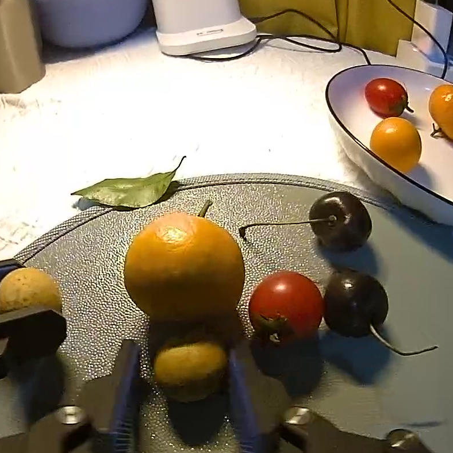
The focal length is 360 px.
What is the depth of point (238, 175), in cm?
19.2
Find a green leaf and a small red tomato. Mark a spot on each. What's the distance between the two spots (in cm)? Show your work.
Green leaf: pixel (115, 192), depth: about 19.1 cm
Small red tomato: pixel (287, 304), depth: about 11.5 cm
Difference in the image plane: about 8.9 cm
Depth difference = 19.1 - 11.5 = 7.6 cm
Straight-line distance = sqrt(difference in the image plane^2 + depth difference^2) = sqrt(8.9^2 + 7.6^2) = 11.7 cm
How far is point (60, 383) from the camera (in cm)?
13.0
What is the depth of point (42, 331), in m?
0.10
